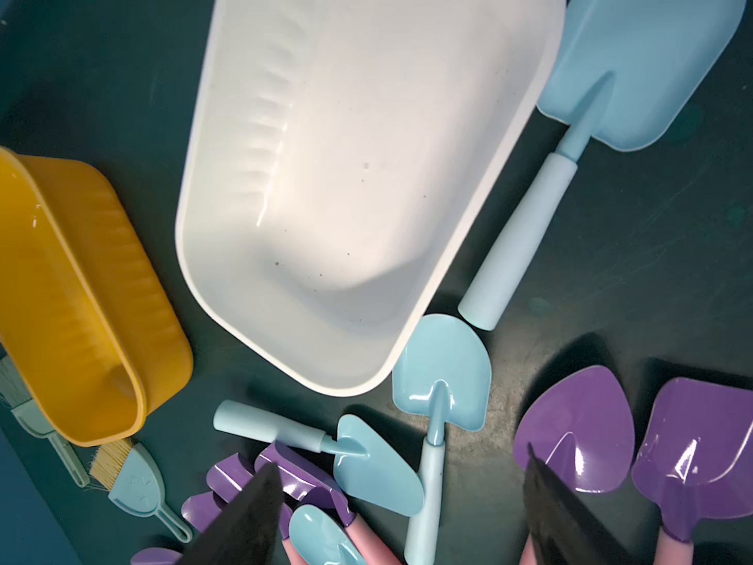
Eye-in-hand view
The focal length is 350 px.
Operator: How far are the fingers' ends from the blue shovel at 516,240? No need to be exact. Reply in plain English.
Robot: 15 centimeters in a straight line.
